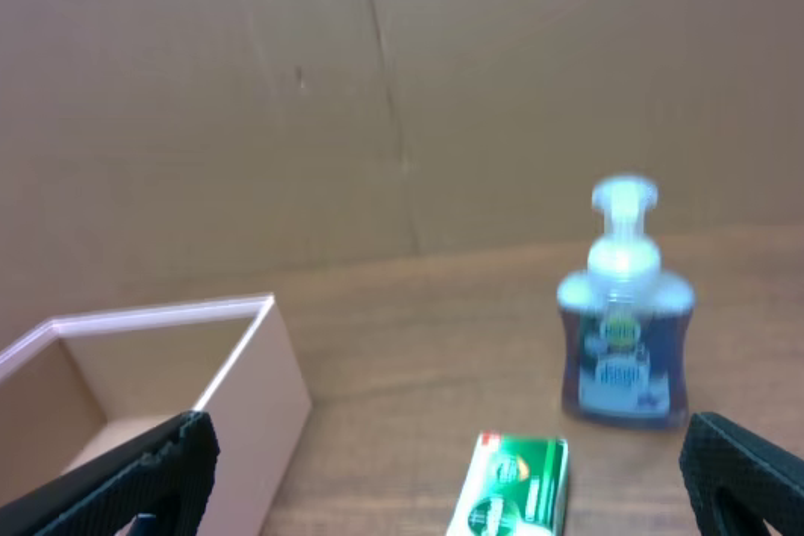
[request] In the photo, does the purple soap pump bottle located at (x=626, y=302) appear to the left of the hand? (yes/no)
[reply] no
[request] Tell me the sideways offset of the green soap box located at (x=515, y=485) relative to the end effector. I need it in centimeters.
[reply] 3.9cm to the right
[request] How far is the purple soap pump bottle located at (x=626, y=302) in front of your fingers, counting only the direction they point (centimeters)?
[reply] 17.4cm
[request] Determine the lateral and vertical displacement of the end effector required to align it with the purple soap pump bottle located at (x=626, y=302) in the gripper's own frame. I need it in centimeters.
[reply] 10.4cm to the right; 6.6cm down
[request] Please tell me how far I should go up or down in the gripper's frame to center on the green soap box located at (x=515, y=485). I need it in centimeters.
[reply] 14.9cm down
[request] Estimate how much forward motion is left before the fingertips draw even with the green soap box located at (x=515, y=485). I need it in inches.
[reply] 4.7in
